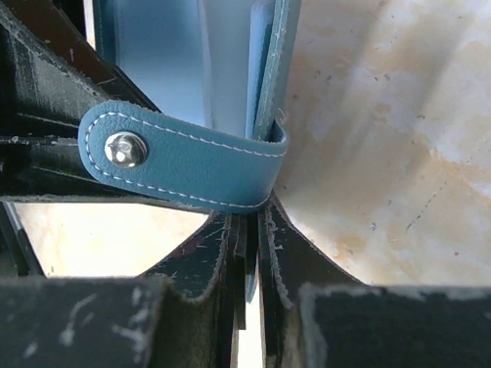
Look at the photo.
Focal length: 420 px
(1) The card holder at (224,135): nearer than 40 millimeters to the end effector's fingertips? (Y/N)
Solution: N
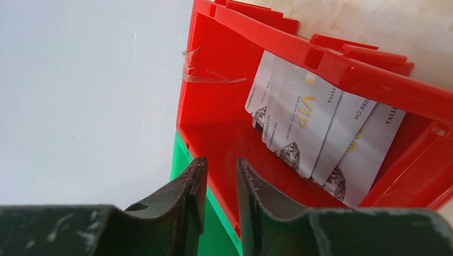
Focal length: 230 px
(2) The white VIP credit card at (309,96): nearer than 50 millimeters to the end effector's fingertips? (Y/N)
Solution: N
